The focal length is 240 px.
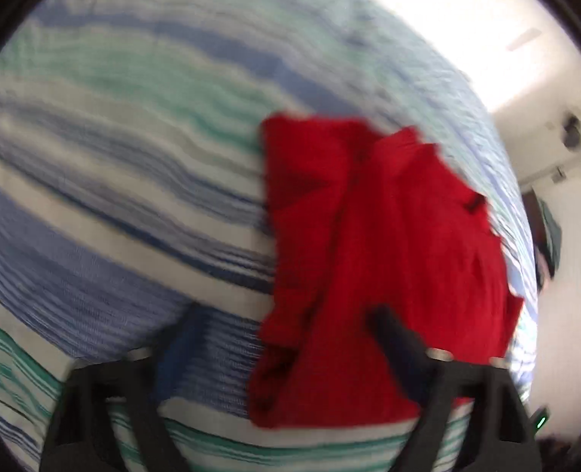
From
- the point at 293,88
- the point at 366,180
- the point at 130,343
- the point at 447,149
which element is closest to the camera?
the point at 130,343

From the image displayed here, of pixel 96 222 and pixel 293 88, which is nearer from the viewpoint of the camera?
pixel 96 222

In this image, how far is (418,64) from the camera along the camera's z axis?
39.8 cm

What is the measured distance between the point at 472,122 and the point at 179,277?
68.1 cm

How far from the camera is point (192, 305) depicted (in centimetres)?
9.1

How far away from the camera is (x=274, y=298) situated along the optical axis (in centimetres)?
10.1

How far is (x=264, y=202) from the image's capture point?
0.118 meters

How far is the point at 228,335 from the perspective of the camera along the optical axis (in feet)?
0.309

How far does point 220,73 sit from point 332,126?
3.61 inches

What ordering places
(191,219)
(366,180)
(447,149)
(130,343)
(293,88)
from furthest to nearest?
(447,149) > (293,88) > (366,180) > (191,219) > (130,343)

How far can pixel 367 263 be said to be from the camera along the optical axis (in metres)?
0.107

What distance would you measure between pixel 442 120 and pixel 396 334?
1.229 feet

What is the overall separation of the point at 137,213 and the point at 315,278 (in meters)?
0.086

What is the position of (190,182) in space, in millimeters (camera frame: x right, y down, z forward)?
(-49, -27, 106)

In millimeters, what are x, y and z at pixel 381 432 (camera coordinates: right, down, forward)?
(58, 123, 100)

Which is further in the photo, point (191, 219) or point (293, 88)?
point (293, 88)

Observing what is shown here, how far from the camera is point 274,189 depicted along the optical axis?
0.118 m

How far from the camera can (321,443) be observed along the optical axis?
0.089 meters

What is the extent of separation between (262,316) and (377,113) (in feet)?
0.689

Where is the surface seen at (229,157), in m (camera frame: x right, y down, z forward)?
(-0.032, -0.042, 0.118)

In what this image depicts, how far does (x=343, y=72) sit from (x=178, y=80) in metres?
0.174

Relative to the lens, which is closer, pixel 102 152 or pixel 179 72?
pixel 102 152

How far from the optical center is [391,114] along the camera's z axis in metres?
0.211
